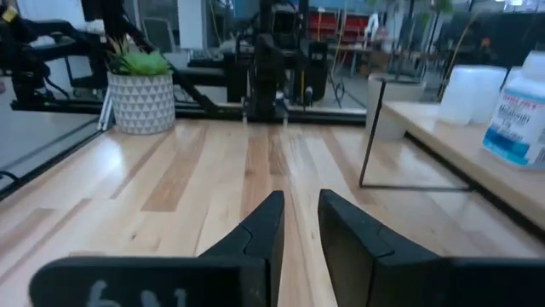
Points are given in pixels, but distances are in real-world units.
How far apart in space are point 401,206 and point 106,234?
16.39 inches

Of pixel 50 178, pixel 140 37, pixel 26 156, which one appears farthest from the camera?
pixel 140 37

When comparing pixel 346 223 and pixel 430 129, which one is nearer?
pixel 346 223

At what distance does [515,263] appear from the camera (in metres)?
0.036

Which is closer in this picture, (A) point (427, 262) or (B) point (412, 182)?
(A) point (427, 262)

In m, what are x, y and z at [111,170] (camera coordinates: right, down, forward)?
(-0.295, 0.027, 0.494)

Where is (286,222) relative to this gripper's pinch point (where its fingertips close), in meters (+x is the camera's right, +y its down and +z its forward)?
(0.003, 0.064, 0.238)

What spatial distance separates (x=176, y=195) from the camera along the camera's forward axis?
16.95 inches

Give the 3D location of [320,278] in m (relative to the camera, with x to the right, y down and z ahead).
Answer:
(0.044, 0.120, 0.272)

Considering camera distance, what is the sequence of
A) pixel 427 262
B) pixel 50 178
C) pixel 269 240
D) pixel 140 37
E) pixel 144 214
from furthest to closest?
pixel 140 37
pixel 50 178
pixel 144 214
pixel 269 240
pixel 427 262

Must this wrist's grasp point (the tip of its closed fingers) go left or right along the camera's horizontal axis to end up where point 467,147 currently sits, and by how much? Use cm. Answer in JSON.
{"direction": "right", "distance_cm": 17.4}

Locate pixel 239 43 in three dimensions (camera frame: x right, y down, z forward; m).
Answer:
(-0.070, -0.220, 0.540)

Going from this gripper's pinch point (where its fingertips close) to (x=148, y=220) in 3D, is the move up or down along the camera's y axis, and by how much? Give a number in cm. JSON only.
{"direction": "down", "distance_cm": 6.8}

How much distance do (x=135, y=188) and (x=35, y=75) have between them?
2.054 ft

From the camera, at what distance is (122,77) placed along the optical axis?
62.5cm

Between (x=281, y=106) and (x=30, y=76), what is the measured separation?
0.709 meters

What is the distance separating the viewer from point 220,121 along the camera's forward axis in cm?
79.0

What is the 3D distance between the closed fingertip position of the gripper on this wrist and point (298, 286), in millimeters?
185

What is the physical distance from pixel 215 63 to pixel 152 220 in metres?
1.113

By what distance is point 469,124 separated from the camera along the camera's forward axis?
0.330 meters

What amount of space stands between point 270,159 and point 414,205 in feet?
0.899

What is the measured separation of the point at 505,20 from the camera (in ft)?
8.139

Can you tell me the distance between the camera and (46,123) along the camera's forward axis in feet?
2.279

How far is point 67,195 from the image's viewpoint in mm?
414

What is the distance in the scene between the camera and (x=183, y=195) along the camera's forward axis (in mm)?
431

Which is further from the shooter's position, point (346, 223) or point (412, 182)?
point (412, 182)

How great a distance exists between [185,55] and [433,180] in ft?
5.224
